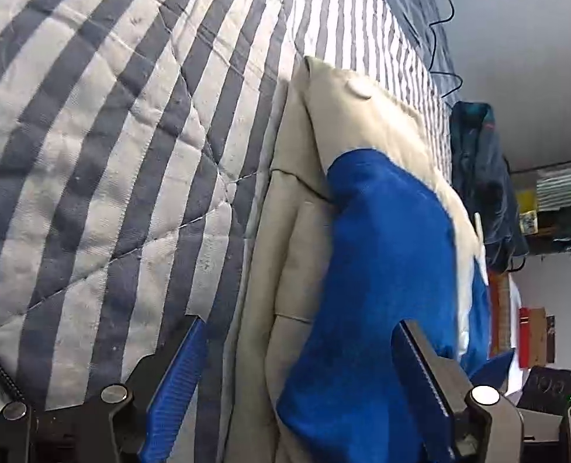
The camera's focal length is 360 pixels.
proximity winner the surface at 176,135 vs the surface at 531,137: surface at 176,135
the surface at 225,167 z-depth (m): 0.146
depth to the surface at 214,229 (m): 0.136
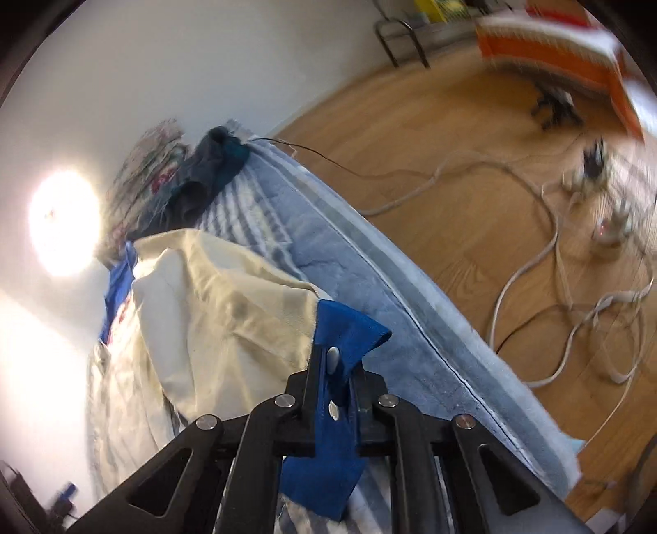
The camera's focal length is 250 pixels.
proximity winner the surface at 328,83 vs the surface at 431,284: surface at 431,284
the surface at 132,203 z-depth (m): 0.919
depth to the surface at 364,209 (m): 0.655
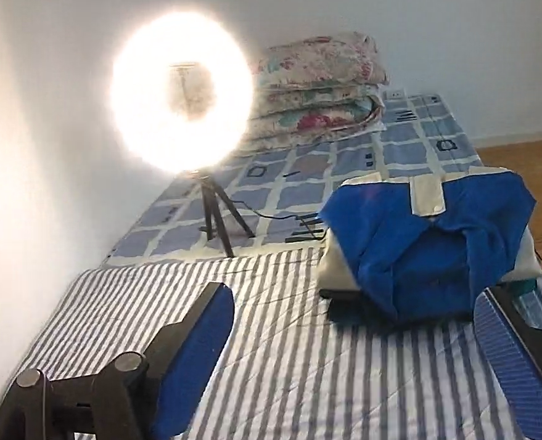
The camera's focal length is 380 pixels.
proximity winner the surface at 239,281 vs the surface at 317,60: surface at 239,281
the surface at 226,136 z-depth (m): 0.798
depth to the surface at 271,395 (m): 0.488
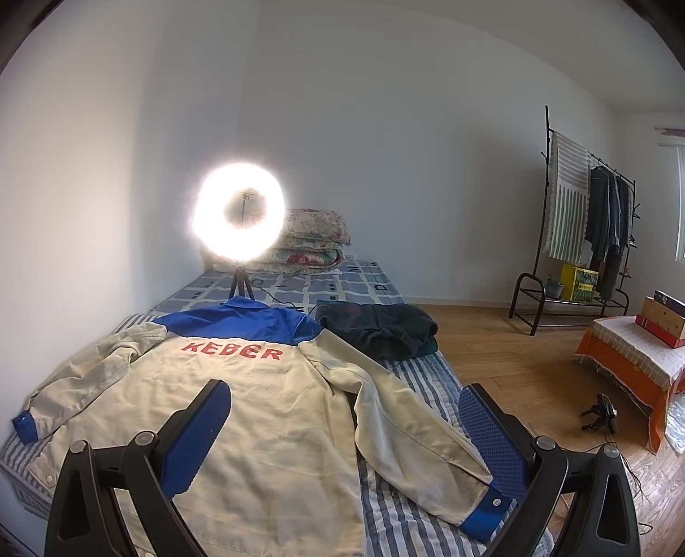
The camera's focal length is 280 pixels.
proximity winner the surface at 111,300 vs the surface at 303,176: surface at 111,300
the surface at 155,252 z-depth (m): 0.954
depth to the surface at 214,155 (m): 1.405
